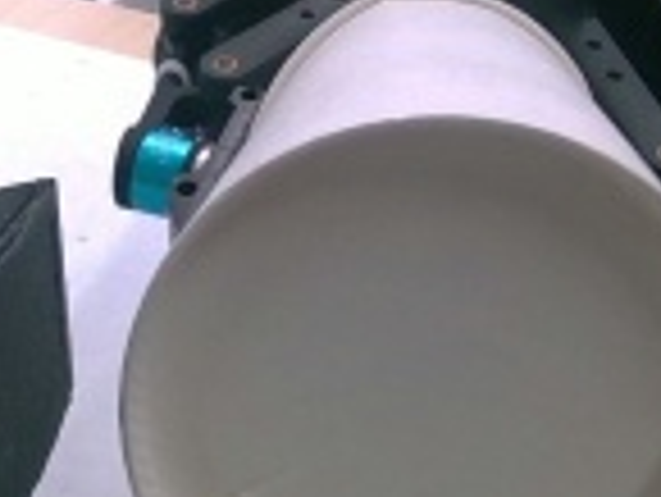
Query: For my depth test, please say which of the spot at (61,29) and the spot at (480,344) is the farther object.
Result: spot at (61,29)
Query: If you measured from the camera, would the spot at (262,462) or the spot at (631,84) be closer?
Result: spot at (262,462)
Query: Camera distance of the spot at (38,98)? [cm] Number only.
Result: 44
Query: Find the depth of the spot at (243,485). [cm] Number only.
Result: 9
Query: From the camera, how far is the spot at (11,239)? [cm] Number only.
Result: 9
